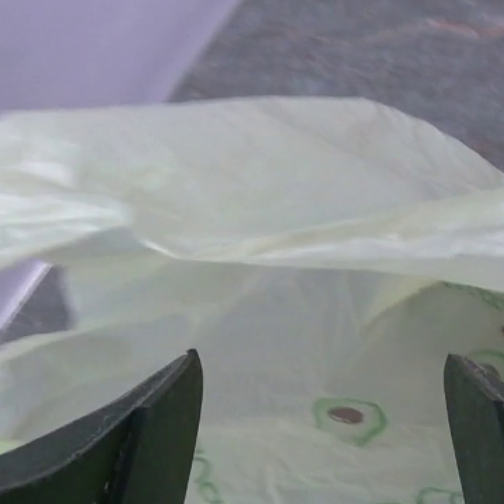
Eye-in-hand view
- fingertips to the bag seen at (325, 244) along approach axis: 0.024 meters
